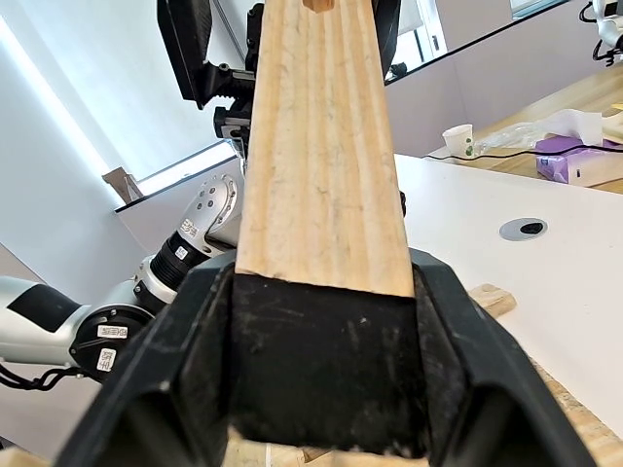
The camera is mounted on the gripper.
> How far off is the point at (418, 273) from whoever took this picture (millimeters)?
Roughly 72 millimeters.
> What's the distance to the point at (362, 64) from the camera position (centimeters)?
It's 10.0 centimeters away.
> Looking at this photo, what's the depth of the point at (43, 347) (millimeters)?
That's 281 millimeters.
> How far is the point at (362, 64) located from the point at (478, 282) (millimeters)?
Just about 363 millimeters.
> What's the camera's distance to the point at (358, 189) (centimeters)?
The camera is 8.2 centimeters from the point at (358, 189).
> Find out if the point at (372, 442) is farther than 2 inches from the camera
yes
